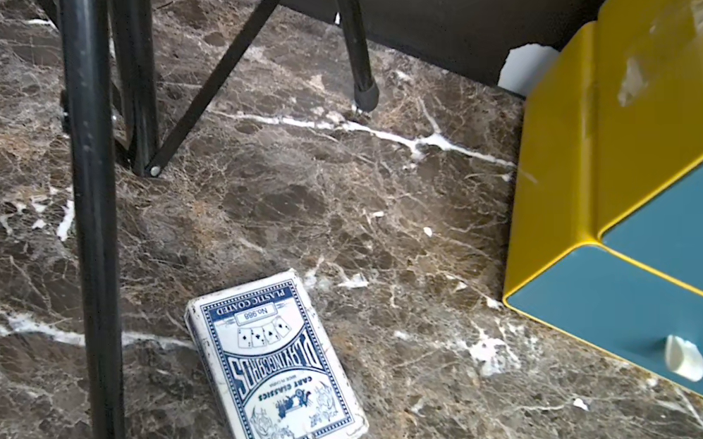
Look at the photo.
nearer item, the spot at pixel x=96, y=185 vs the spot at pixel x=518, y=253: The spot at pixel x=96, y=185.
depth of the spot at pixel x=378, y=266: 31.5 cm.
the spot at pixel x=1, y=301 → the spot at pixel x=96, y=185 length: 14.3 cm.
camera-nearest of the spot at pixel x=702, y=41 and the spot at pixel x=1, y=301: The spot at pixel x=1, y=301.
the spot at pixel x=398, y=35 observed depth: 46.8 cm.
the spot at pixel x=24, y=58 z-depth: 30.7 cm.
Euclidean the spot at pixel x=518, y=253–the spot at pixel x=702, y=41: 13.1 cm.
est. distance the spot at pixel x=378, y=266 to the spot at pixel x=24, y=58: 27.5 cm.
